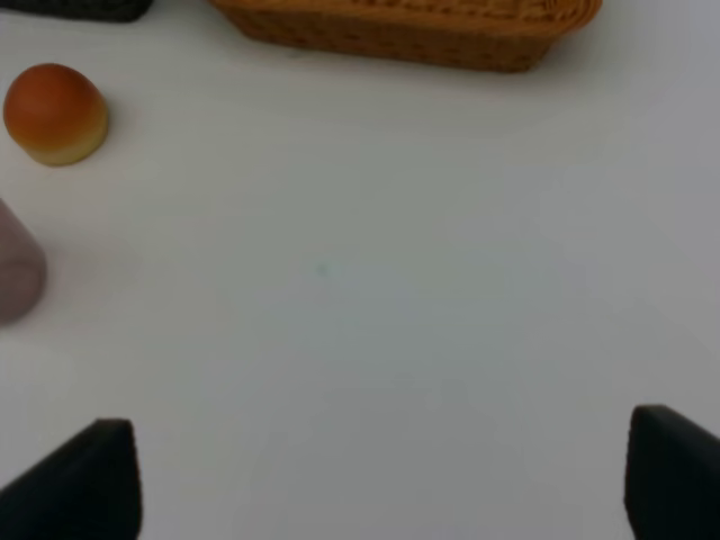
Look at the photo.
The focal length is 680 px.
What depth does the camera see the peach-like fruit @ (56,111) at? (in m) Answer: 0.449
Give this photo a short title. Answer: Pale tabletop between gripper fingers
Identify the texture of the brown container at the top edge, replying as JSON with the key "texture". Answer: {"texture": "woven"}
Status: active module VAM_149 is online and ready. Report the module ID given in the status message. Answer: The module ID is VAM_149.
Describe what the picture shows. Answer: A mostly bare, pale surface is seen from above, with a brown woven basket and part of a black object at the top, a round orange-brown bun-like item and a dull pinkish object at the left, and two dark gripper fingers in the lower corners.
